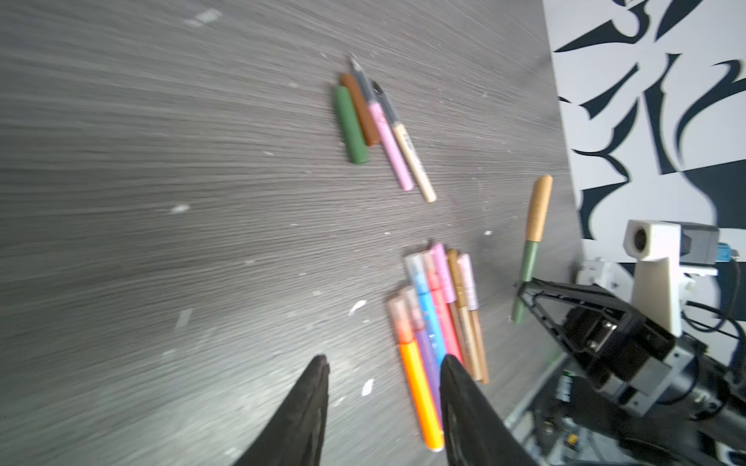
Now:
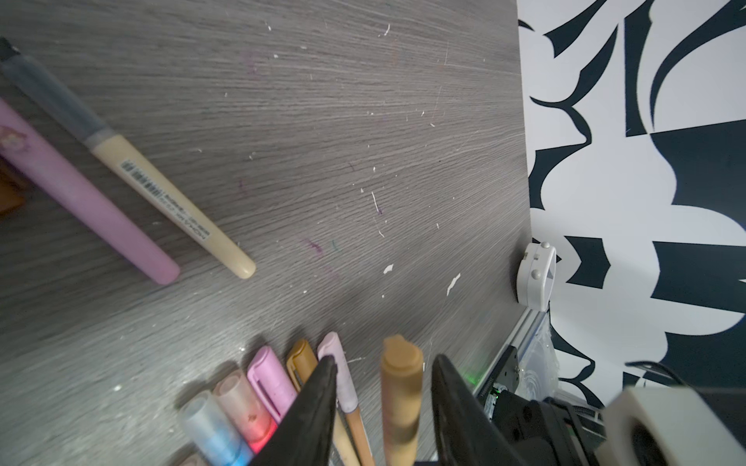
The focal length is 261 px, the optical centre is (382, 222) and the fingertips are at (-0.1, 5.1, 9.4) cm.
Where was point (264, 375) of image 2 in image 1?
[438, 255]
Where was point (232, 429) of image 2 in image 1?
[427, 276]
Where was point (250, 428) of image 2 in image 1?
[434, 279]
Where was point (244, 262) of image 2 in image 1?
[431, 194]
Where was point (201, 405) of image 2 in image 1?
[415, 255]
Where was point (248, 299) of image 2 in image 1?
[428, 216]
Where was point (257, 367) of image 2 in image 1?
[435, 249]
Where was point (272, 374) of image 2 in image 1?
[442, 256]
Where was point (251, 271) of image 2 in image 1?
[432, 199]
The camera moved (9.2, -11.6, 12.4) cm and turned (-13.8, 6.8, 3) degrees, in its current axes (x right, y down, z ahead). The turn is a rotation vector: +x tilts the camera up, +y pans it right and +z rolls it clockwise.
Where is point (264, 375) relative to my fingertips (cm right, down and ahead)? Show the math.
In image 1: (438, 255)
Lens distortion: small
With the camera's turn undone = (438, 255) rotated by (13.8, -6.8, -3) degrees = (406, 190)
Disparity in y = 190 - 375 = -185 px
Pixels from centre = 190 - 222 = -32 px
Depth = (focal length · move down - pixels from centre · move ahead) / disparity = (261 · (-11.6) - (-32) · 12.4) / (-185) = (-3027.6 - (-396.8)) / (-185) = -2630.8 / (-185) = 14.2 cm
Right of the camera ≈ -6.5 cm
Down from the camera ≈ 7.8 cm
From the fingertips = (right, down, depth) - fingertips = (-6.5, 7.8, 14.2) - (-0.1, 5.1, 9.4) = (-6.4, 2.7, 4.8) cm
If I closed now, would that point be between the fingertips? no
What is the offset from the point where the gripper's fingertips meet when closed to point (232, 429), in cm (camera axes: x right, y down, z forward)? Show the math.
In image 1: (427, 276)
Lens distortion: small
With the camera's turn undone = (427, 276) rotated by (13.8, -6.8, -3) degrees = (396, 211)
Disparity in y = 211 - 429 = -218 px
Pixels from centre = 211 - 222 = -11 px
Depth = (focal length · move down - pixels from centre · move ahead) / disparity = (261 · (-11.6) - (-11) · 12.4) / (-218) = (-3027.6 - (-136.4)) / (-218) = -2891.2 / (-218) = 13.3 cm
Right of the camera ≈ -7.7 cm
Down from the camera ≈ 9.9 cm
From the fingertips = (right, down, depth) - fingertips = (-7.7, 9.9, 13.3) - (-0.1, 5.1, 9.4) = (-7.6, 4.8, 3.9) cm
If I closed now, would that point be between the fingertips? no
